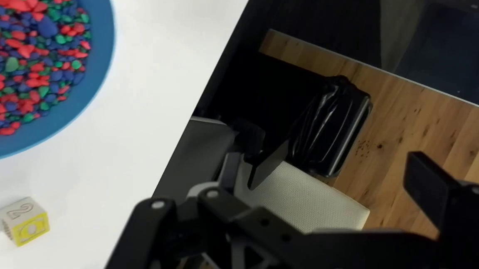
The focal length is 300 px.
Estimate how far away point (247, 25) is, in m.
1.799
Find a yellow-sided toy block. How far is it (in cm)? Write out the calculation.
Location: (30, 225)
Opposite edges: (15, 202), (34, 239)
Size in the image = √((34 - 15)² + (239 - 202)²) = 42 px
Real size ≈ 4.4 cm
Depth = focal length · real size / size in the image = 300 · 4.4 / 42 = 31.4 cm
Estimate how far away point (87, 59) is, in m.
0.274
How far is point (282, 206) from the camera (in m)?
1.065
